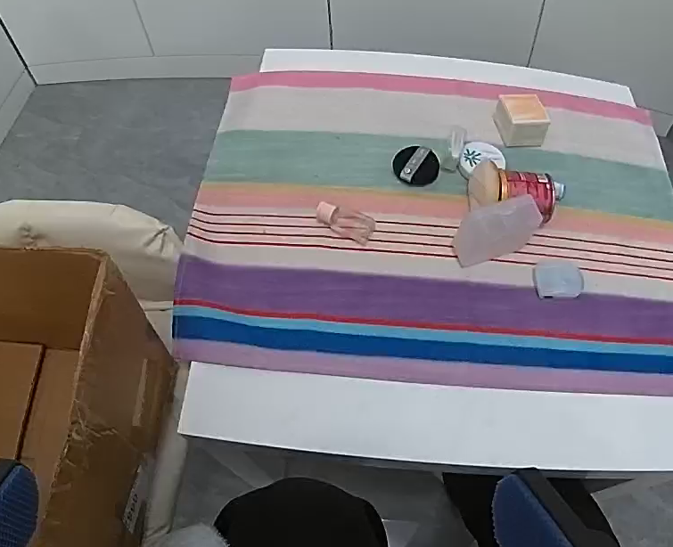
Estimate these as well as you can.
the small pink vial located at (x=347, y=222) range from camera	23.1 inches
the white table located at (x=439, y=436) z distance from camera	19.1 inches
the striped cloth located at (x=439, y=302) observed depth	21.6 inches
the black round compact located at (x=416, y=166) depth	24.1 inches
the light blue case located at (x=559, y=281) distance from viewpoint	21.5 inches
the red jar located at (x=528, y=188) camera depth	21.7 inches
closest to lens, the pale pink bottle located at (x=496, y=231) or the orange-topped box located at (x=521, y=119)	The pale pink bottle
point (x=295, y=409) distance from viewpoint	19.6 inches
